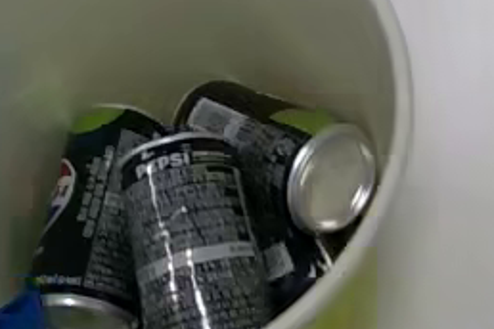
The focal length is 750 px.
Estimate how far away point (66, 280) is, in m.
0.304
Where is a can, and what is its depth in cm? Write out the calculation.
Pixel: (194, 253)
Edge pixels: (134, 261), (254, 234)
Size in the image = √((254 - 134)² + (261 - 234)²) = 123 px
True size ≈ 4.9 cm
Depth = focal length · true size / size in the image = 750 · 4.9 / 123 = 29.9 cm
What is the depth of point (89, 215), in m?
0.327
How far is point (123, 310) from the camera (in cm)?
31.3
